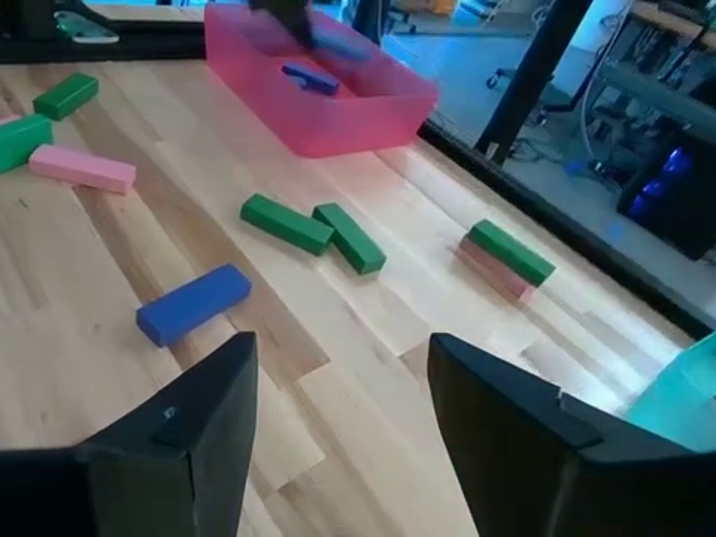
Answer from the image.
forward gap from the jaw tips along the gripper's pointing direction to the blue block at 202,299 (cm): 18.6
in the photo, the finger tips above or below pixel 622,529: above
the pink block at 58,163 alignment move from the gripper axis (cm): left 20.6 / up 0.1
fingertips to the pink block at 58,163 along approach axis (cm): 28.3
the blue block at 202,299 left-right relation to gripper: left
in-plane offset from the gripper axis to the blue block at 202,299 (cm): left 8.0 / down 7.1
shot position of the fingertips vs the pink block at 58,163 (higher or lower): lower
